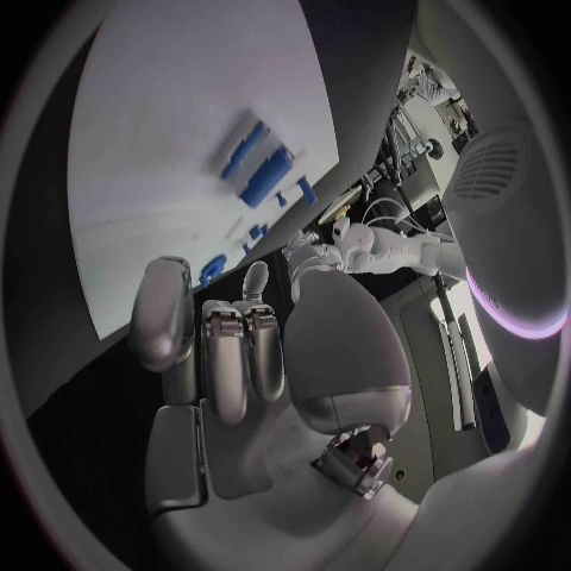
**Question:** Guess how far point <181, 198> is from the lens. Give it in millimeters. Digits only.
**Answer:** 124

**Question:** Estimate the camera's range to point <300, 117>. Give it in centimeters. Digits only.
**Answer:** 13.1

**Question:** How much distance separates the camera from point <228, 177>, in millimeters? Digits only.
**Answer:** 128

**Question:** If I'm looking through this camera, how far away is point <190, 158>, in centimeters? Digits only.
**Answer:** 9.8

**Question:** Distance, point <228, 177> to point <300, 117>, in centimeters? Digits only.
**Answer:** 9.1

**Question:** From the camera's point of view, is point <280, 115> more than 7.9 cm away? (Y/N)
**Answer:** Y

